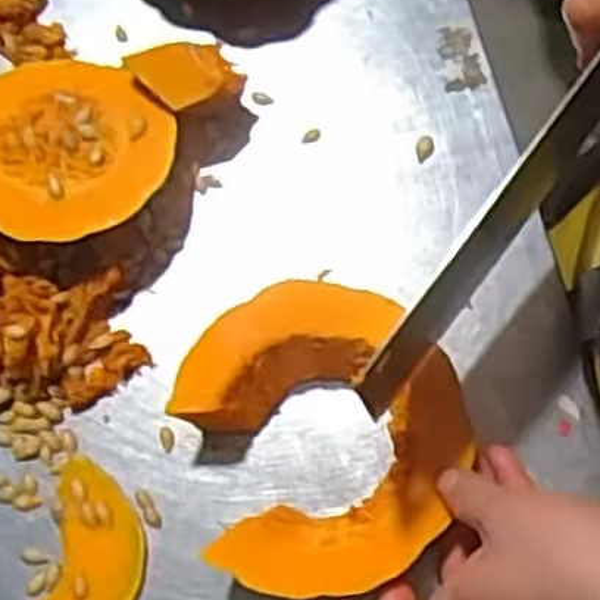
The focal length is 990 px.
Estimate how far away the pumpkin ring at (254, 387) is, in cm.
46.3
